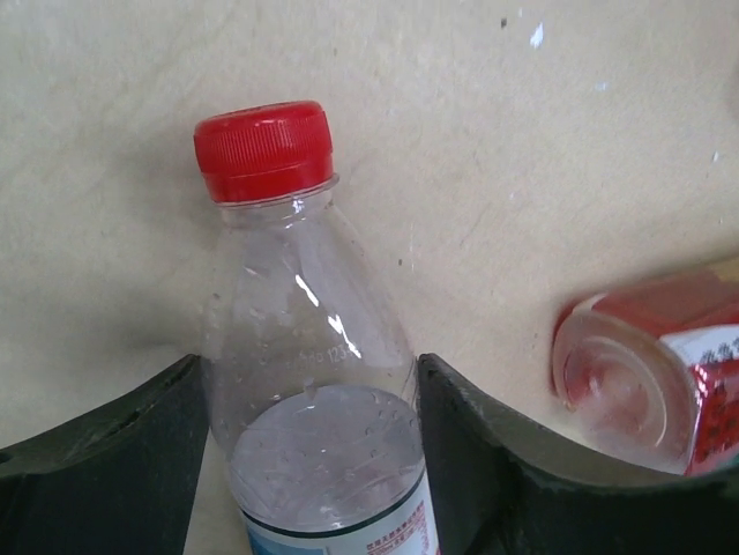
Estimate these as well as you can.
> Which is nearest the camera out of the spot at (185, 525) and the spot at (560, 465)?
the spot at (560, 465)
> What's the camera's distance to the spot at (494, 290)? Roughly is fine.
21 cm
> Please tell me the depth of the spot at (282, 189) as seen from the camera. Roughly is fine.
11 cm
